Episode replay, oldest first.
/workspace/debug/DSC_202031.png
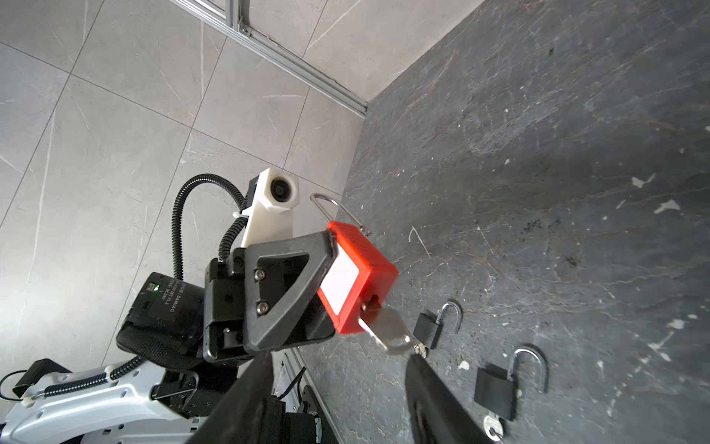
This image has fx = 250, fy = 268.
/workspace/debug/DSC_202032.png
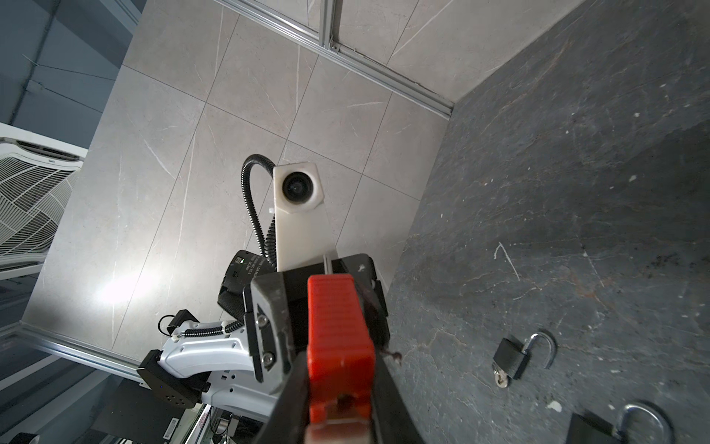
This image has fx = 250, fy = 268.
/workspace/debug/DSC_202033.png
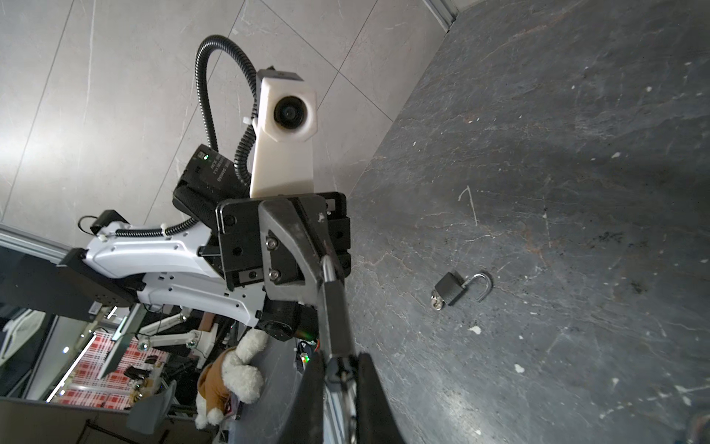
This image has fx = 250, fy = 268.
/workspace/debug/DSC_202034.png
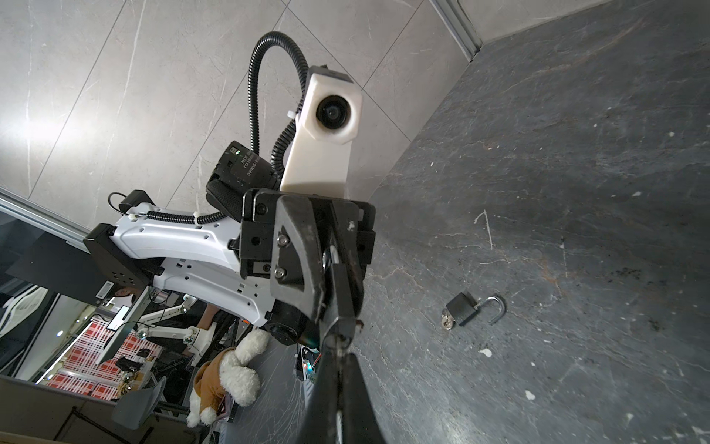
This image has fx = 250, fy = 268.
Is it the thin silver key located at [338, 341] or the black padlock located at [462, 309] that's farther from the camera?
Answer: the black padlock
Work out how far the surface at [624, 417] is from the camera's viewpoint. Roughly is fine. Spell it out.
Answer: nineteen centimetres
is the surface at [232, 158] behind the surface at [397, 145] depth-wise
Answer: no
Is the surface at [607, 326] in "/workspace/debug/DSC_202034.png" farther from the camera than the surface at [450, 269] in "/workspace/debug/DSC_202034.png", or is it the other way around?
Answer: the surface at [450, 269] in "/workspace/debug/DSC_202034.png"
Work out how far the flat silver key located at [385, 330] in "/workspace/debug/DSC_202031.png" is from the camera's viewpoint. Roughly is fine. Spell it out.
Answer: eleven centimetres
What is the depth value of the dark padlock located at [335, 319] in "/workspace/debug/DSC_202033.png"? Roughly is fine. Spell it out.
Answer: ten centimetres
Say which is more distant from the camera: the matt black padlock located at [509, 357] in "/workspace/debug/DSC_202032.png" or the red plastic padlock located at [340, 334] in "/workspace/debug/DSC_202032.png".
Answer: the matt black padlock
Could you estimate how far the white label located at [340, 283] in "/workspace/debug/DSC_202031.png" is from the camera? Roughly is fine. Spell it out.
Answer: thirteen centimetres
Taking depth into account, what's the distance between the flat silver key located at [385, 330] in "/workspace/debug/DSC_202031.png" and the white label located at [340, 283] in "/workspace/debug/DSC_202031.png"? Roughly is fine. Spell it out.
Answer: three centimetres
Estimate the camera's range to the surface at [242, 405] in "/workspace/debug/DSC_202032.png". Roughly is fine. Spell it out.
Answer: forty centimetres
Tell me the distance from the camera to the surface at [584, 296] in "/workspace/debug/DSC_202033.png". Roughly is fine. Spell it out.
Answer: twenty-two centimetres
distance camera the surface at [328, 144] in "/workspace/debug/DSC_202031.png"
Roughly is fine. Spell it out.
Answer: eighty-one centimetres
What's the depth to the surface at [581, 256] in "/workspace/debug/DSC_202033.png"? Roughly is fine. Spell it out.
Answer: twenty-four centimetres
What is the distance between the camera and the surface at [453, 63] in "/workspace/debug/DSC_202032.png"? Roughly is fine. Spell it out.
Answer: sixty-three centimetres
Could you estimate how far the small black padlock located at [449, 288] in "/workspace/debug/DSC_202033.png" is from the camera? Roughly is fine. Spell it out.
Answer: thirty-two centimetres
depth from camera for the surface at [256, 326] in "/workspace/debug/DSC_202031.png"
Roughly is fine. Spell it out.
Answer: sixteen centimetres
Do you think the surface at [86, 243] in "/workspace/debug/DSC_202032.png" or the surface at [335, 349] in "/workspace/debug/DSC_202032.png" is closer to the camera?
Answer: the surface at [335, 349] in "/workspace/debug/DSC_202032.png"
